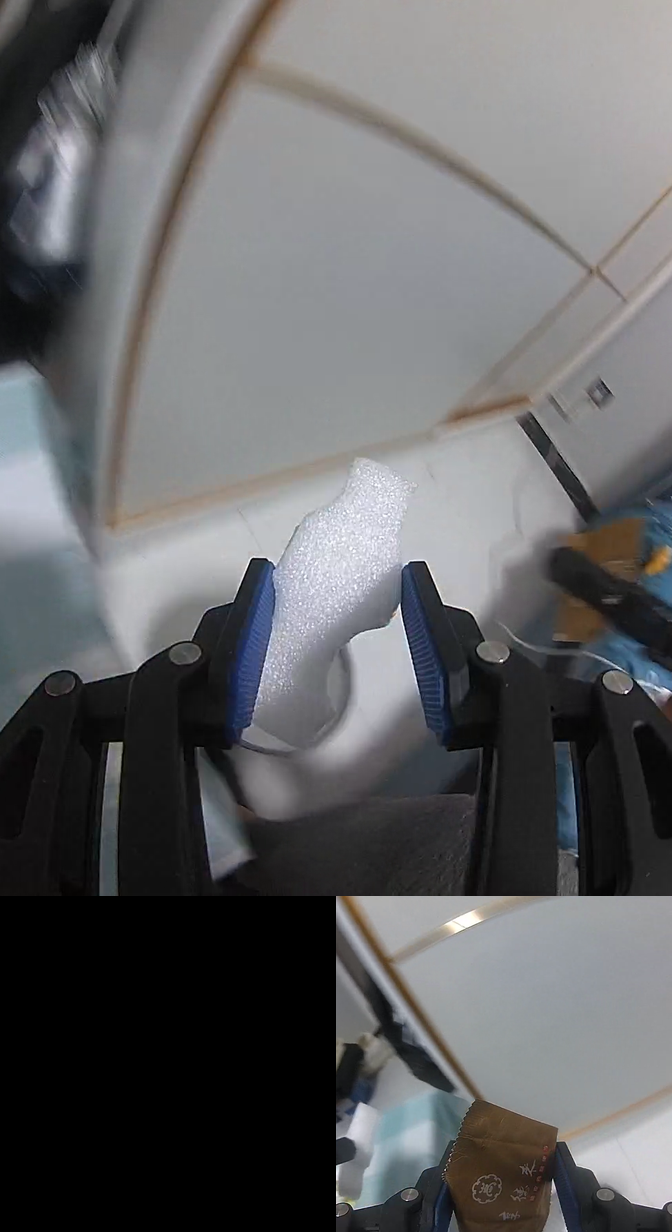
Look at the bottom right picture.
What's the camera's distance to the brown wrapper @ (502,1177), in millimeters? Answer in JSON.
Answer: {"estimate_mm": 91}
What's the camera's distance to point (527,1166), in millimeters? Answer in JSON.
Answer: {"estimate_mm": 97}
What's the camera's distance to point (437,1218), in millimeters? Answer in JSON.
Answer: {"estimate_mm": 66}
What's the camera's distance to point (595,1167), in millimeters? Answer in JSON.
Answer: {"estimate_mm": 631}
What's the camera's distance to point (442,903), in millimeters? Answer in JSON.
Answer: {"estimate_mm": 257}
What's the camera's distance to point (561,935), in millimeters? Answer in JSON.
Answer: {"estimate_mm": 305}
